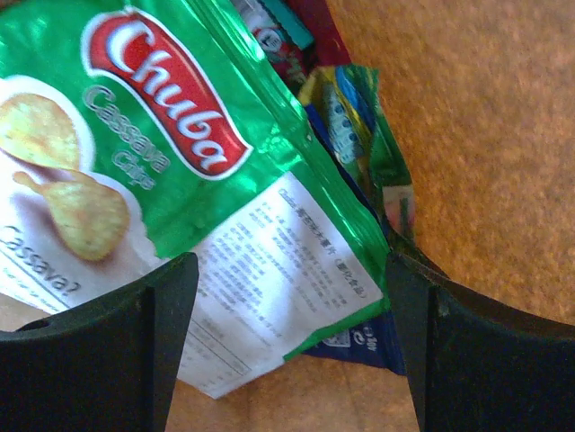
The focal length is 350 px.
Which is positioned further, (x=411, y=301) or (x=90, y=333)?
(x=411, y=301)

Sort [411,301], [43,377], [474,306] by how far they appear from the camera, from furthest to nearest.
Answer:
[411,301]
[474,306]
[43,377]

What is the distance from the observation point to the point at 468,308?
0.281 ft

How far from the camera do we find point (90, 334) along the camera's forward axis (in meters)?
0.071

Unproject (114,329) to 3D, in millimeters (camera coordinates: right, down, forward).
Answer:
(-41, 25, 81)

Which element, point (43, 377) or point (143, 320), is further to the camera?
point (143, 320)

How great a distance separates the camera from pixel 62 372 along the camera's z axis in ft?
0.206

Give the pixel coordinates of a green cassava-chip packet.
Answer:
(180, 154)

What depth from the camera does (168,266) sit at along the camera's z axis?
0.123m

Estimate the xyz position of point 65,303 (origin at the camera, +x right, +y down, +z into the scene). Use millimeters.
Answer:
(-88, 32, 134)

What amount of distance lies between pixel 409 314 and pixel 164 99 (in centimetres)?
11.1

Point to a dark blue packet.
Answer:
[383,338]

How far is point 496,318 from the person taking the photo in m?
0.078

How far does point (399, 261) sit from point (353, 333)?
0.056 metres

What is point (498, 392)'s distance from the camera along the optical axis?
0.224 feet

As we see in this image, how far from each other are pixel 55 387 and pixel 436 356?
0.294 feet

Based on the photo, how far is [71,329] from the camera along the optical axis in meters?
0.069

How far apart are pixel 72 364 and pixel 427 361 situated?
0.091m

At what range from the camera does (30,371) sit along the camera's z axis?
0.055m
